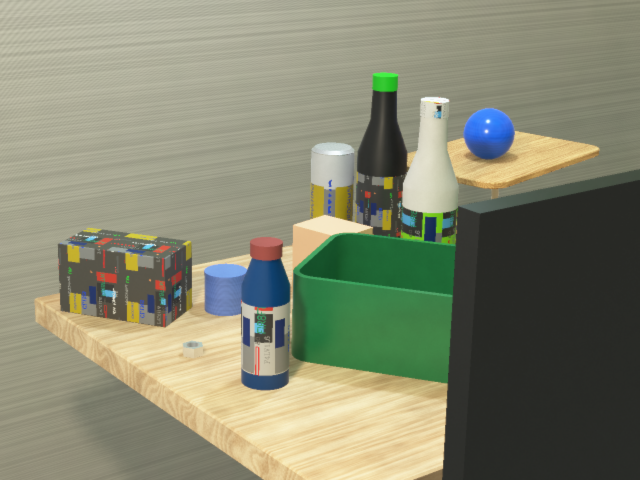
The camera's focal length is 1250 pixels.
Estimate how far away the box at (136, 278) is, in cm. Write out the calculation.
Actual size ≈ 14.1 cm
Edge pixels: (59, 268), (191, 286)
Size in pixels = √((191 − 59)² + (286 − 268)²) = 133 px
Distance = focal length × actual size / size in pixels = 1250 × 14.1 / 133 = 132.5 cm
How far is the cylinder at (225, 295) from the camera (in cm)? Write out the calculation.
Actual size ≈ 5.7 cm
Edge pixels: (225, 264), (225, 315)
Size in pixels = 315 − 264 = 51 px
Distance = focal length × actual size / size in pixels = 1250 × 5.7 / 51 = 139.7 cm
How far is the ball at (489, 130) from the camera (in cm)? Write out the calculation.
Actual size ≈ 6.3 cm
Edge pixels: (489, 108), (489, 159)
Size in pixels = 159 − 108 = 51 px
Distance = focal length × actual size / size in pixels = 1250 × 6.3 / 51 = 154.4 cm
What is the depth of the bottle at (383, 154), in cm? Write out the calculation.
Actual size ≈ 5.8 cm
Edge pixels: (357, 153), (406, 156)
Size in pixels = √((406 − 357)² + (156 − 153)²) = 49 px
Distance = focal length × actual size / size in pixels = 1250 × 5.8 / 49 = 148.0 cm
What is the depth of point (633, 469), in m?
0.958
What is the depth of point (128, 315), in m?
1.325
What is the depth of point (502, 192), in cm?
232.6
